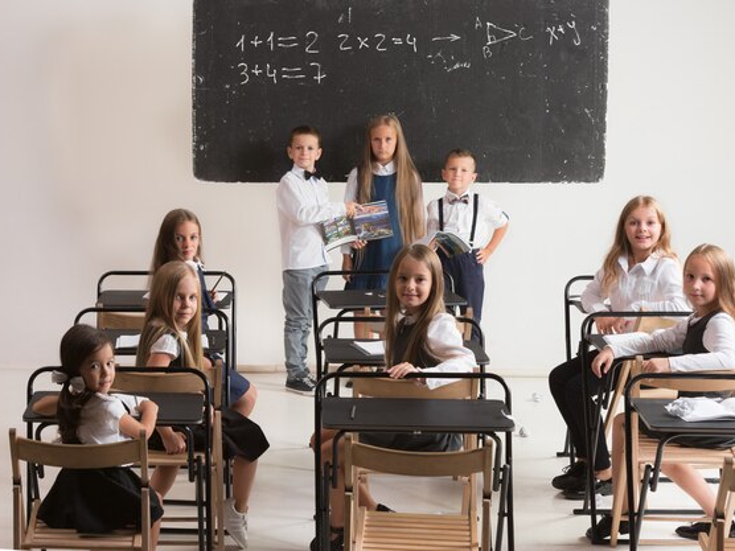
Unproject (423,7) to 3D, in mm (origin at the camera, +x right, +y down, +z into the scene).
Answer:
(307, -1467, 7447)

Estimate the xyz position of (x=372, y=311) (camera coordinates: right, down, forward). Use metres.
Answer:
(0.02, 0.17, 6.65)

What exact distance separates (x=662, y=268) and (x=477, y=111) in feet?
6.80

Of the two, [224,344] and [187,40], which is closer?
[224,344]

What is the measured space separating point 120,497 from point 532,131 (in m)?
4.20

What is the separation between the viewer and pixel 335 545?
4657mm

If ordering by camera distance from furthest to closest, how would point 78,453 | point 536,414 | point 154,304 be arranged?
1. point 536,414
2. point 154,304
3. point 78,453

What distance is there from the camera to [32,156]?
7697 millimetres

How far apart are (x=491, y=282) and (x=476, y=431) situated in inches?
150

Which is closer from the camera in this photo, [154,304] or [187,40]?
[154,304]

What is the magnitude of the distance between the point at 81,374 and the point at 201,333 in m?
1.10

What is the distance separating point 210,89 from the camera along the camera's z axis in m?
7.53

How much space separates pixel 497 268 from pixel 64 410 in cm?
407

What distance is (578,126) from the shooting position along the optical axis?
24.6 feet

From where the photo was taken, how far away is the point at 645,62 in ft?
24.7

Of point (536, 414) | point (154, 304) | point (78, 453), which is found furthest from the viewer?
point (536, 414)

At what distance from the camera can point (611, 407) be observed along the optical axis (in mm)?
5146

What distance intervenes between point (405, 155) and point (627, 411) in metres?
3.19

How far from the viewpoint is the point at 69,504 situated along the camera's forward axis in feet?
12.8

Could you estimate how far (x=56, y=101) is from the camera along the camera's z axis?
763 centimetres

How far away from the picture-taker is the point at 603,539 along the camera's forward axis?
498 cm

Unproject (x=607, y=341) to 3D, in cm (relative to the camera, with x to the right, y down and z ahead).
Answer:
(90, 25, 513)
